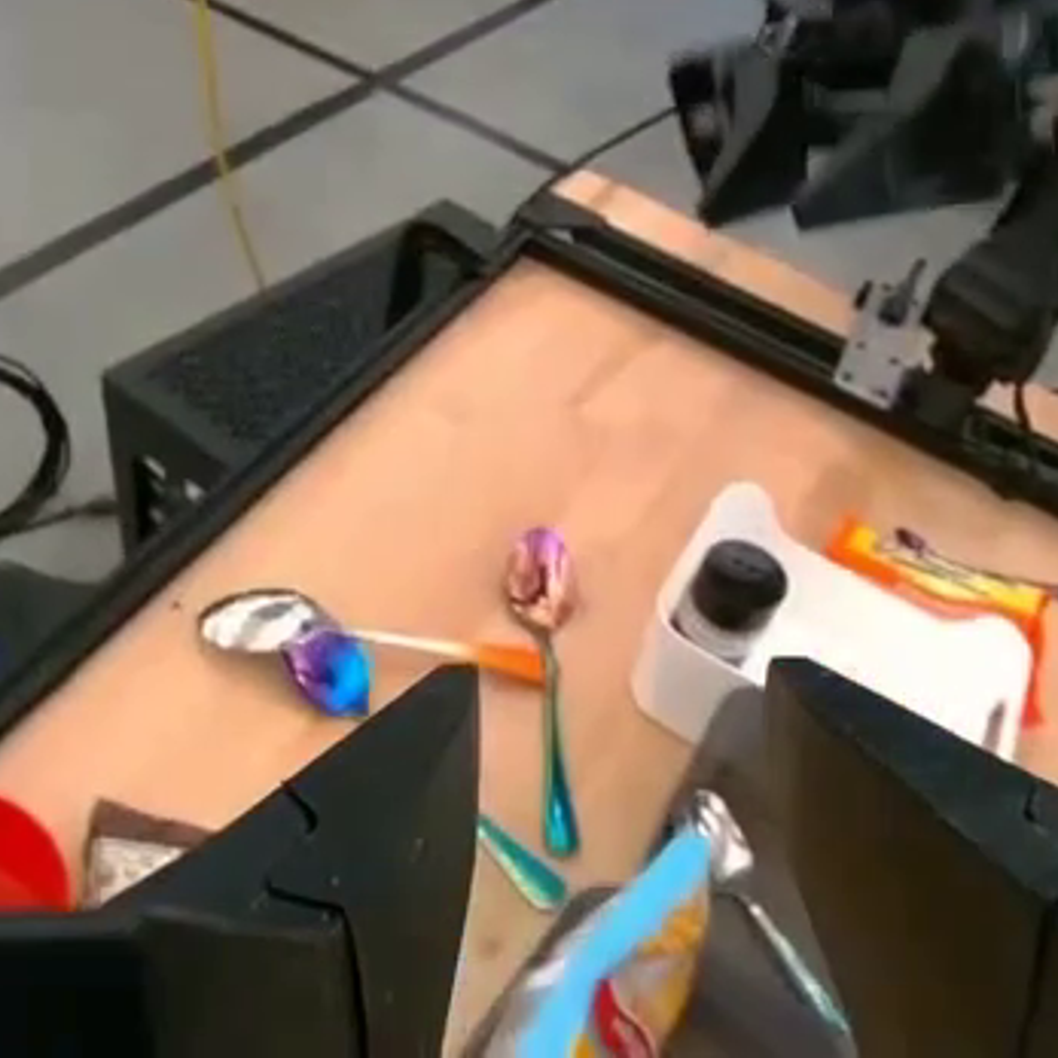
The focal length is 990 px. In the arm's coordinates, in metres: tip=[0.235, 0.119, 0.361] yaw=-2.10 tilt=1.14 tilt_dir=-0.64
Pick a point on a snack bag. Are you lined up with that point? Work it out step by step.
Snack bag: at (599, 998)
Where the gripper would land if it went straight down: below the image
Offset right in the image ≈ 0.076 m
Offset up in the image ≈ 0.056 m
Image right, in the arm's axes = (cos(yaw), sin(yaw)) = (cos(-2.10), sin(-2.10)) = (-0.505, -0.863)
Image up, in the arm's axes = (-sin(yaw), cos(yaw)) = (0.863, -0.505)
Move = offset right × image right + offset up × image up = 0.076 × (-0.505, -0.863) + 0.056 × (0.863, -0.505) = (0.010, -0.094) m
New position = tip + move = (0.235, 0.119) + (0.010, -0.094) = (0.245, 0.025) m
Length of the move = √(0.010² + (-0.094)²) = 0.095 m
Lined up (within 0.02 m)? 0.095 ≥ 0.02, so no
